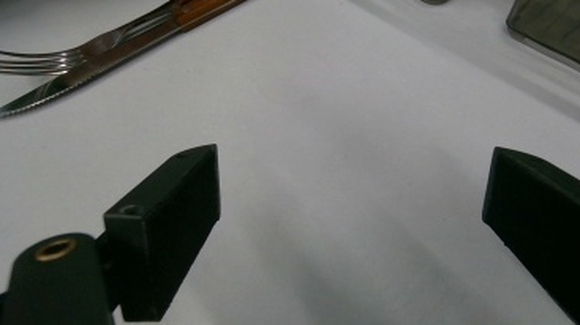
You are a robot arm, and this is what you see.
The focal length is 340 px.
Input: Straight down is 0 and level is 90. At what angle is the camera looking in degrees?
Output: 33
